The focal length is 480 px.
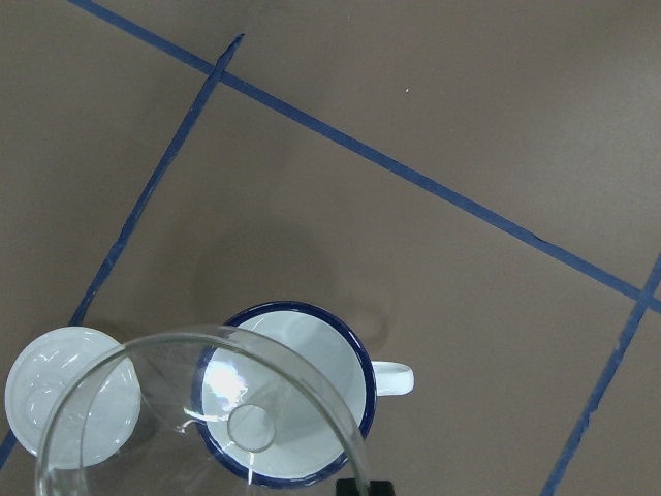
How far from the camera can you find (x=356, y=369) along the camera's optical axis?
0.291 metres

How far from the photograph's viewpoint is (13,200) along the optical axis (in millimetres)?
400

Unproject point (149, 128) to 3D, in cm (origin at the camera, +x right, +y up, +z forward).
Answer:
(-15.2, 10.2, 40.1)

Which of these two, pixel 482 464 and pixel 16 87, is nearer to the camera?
pixel 482 464

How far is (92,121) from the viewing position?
0.402 metres

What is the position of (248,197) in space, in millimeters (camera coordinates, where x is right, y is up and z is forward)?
(-68, 44, 396)

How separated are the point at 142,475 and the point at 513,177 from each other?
0.335 metres

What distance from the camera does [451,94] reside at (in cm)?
39.8

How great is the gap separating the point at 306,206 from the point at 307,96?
0.092 meters

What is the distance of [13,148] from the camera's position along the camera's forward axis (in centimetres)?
40.2

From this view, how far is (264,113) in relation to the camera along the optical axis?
0.400 metres

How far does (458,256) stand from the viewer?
0.390 m

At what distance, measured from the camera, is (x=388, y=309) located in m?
0.389

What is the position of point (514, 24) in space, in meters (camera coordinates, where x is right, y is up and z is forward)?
(0.154, 0.189, 0.401)

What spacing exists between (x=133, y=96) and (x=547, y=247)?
0.364 metres

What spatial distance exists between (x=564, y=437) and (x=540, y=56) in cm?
31.1

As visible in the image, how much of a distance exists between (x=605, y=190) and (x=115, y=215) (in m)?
0.403

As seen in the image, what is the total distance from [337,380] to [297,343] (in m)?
0.033

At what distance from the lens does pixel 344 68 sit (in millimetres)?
401
